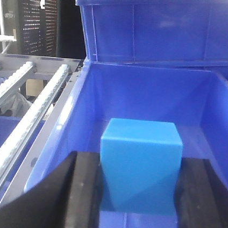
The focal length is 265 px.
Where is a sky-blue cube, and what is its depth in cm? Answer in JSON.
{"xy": [141, 162], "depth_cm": 11.1}
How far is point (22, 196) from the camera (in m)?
0.081
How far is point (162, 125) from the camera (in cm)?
12.8
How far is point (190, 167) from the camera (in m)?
0.107
